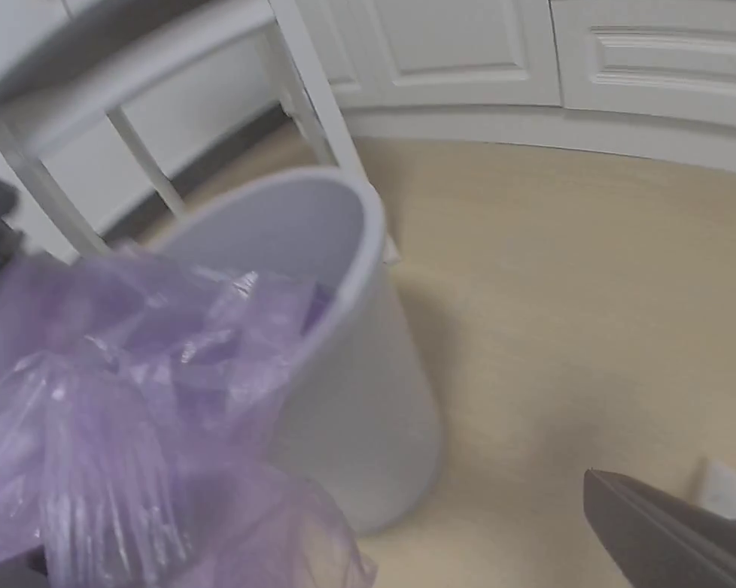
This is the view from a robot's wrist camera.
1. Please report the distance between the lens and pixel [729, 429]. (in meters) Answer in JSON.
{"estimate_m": 0.244}
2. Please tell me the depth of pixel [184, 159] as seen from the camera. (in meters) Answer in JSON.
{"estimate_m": 1.109}
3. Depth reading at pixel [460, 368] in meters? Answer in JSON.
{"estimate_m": 0.403}
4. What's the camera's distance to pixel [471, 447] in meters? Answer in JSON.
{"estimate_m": 0.339}
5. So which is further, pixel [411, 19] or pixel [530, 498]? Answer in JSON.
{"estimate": "pixel [411, 19]"}
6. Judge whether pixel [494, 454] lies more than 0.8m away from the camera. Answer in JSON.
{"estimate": false}
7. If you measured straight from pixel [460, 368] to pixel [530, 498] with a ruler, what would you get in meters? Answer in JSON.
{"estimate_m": 0.154}
